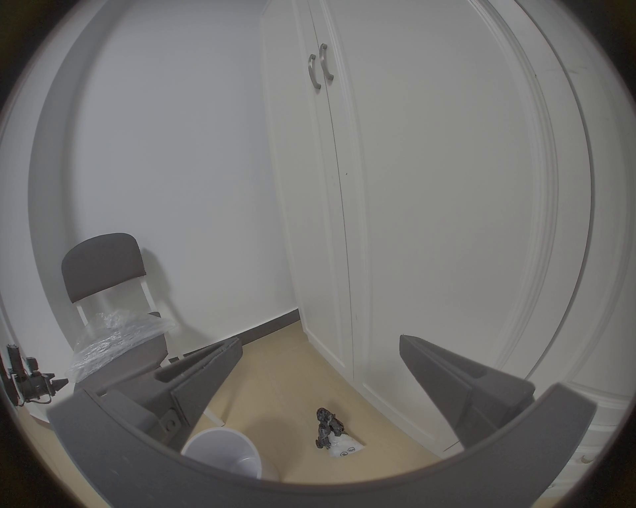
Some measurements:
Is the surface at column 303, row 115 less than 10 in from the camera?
no
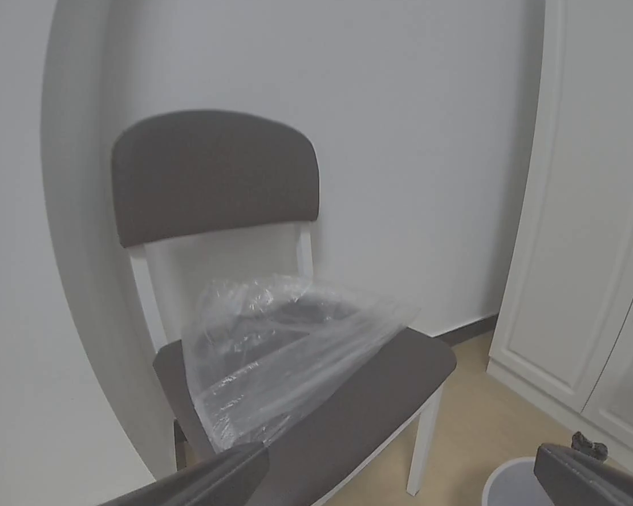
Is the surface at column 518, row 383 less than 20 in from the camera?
no
